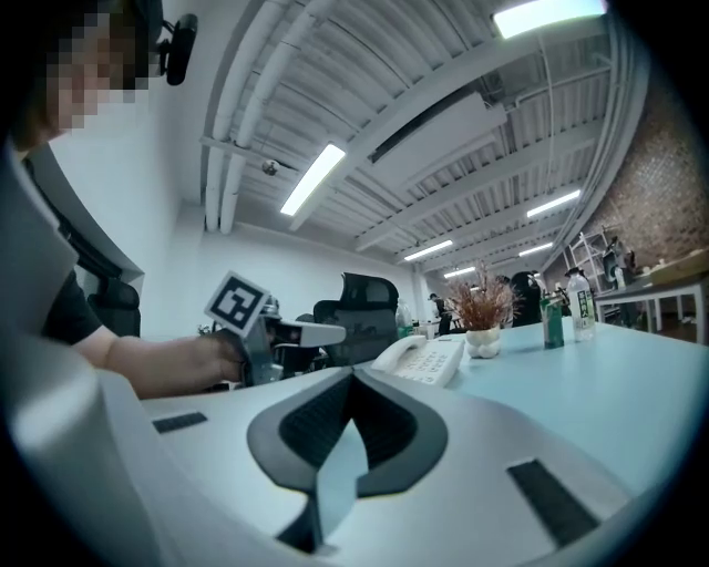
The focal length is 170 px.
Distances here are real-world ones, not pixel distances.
(1) Please give distance of the spot at pixel column 491, row 237 from the spot at pixel column 208, row 277. Tell me briefly.
Solution: The distance is about 695 cm.
(2) Tell me the distance from the viewpoint to the spot at pixel column 482, row 302. Tell me briefly.
Solution: Its depth is about 40 cm.
(3) Depth of the telephone from the viewer? Tell me briefly.
Solution: I'd say 34 cm.
